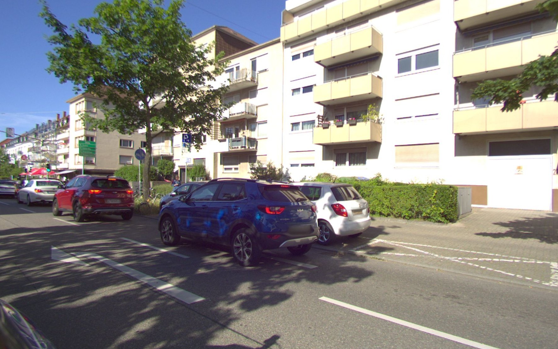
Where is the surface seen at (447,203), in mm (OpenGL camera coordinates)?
(5498, -925, -10259)

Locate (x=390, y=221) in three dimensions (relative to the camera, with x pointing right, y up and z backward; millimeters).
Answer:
(3964, -1625, -11215)

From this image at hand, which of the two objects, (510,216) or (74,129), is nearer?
(510,216)

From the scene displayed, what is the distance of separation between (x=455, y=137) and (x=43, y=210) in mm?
20919

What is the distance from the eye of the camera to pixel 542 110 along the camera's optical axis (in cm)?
1321

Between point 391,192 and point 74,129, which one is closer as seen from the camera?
point 391,192

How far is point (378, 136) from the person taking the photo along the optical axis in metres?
19.0

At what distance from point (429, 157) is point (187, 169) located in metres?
22.8

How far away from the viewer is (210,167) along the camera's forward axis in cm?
2978

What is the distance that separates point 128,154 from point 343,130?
4731 cm

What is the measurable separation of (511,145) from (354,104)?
8.82 m

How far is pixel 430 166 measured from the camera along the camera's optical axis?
688 inches

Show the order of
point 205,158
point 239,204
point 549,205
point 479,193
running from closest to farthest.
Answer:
point 239,204 → point 549,205 → point 479,193 → point 205,158

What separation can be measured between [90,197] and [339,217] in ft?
27.0

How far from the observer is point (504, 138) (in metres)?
15.3

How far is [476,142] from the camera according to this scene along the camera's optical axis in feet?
52.7

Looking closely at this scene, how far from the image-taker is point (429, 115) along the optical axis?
1782 cm

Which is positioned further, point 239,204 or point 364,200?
point 364,200

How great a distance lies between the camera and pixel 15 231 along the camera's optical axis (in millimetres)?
8651

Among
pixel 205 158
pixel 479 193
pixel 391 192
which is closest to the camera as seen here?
pixel 391 192

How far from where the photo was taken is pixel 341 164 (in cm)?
2159

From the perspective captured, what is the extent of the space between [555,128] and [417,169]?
6.15 meters

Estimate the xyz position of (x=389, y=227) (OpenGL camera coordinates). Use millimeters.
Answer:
(3567, -1659, -10106)
